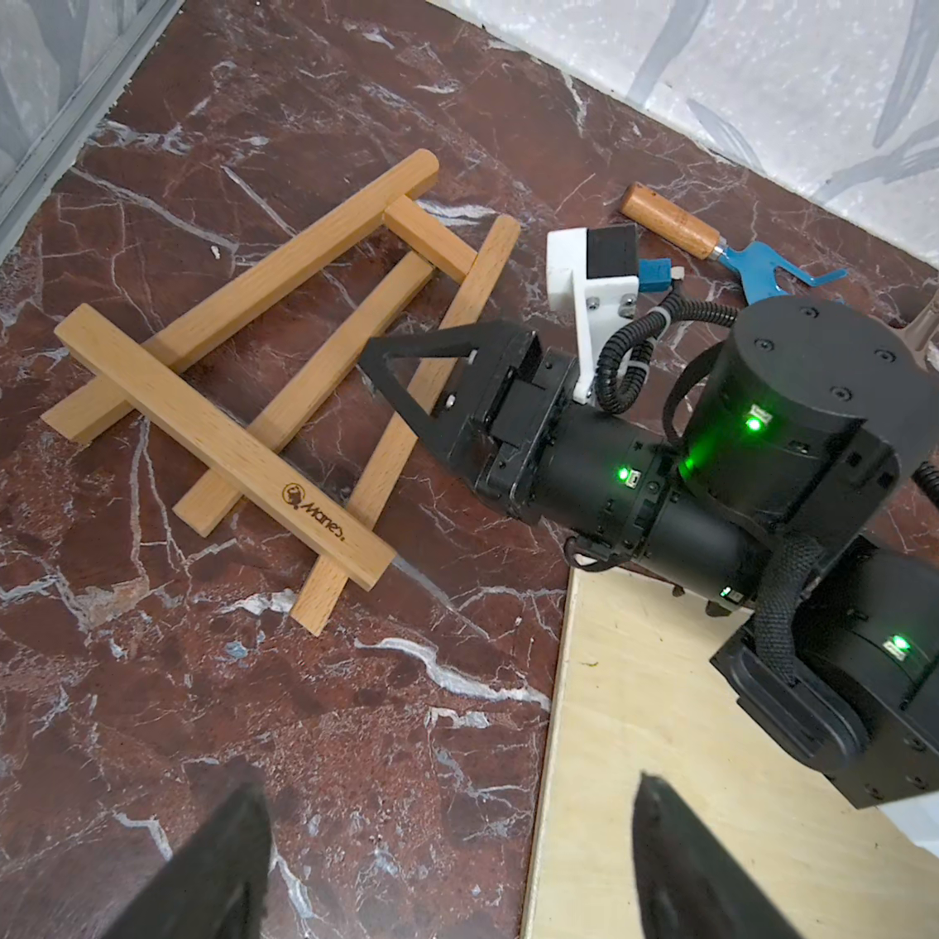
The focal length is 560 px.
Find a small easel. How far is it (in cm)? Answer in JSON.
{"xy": [134, 370], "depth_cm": 26.9}
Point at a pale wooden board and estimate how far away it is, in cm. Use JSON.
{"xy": [907, 928], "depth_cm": 33.1}
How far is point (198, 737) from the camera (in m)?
0.27
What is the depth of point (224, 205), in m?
0.36
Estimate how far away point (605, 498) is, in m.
0.25
